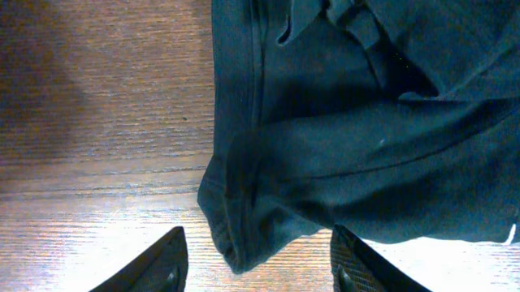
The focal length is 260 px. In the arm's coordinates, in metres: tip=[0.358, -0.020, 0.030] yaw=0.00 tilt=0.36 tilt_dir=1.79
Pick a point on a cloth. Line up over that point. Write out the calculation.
Cloth: pixel (367, 89)
Going straight down, the gripper lands at: (264, 206)
Offset right in the picture ≈ 0.048 m
Offset up in the picture ≈ 0.057 m
Picture right, in the arm's axes = (cos(yaw), sin(yaw)) = (cos(0.00), sin(0.00)) = (1.000, 0.000)
Picture up, in the arm's axes = (-sin(yaw), cos(yaw)) = (0.000, 1.000)
Move = offset right × picture right + offset up × picture up = 0.048 × (1.000, 0.000) + 0.057 × (0.000, 1.000) = (0.048, 0.057) m
Target = tip + move = (0.358, -0.020) + (0.048, 0.057) = (0.406, 0.037) m
Length of the move = √(0.048² + 0.057²) = 0.075 m
Already lined up (within 0.02 m)? 0.075 ≥ 0.02, so no
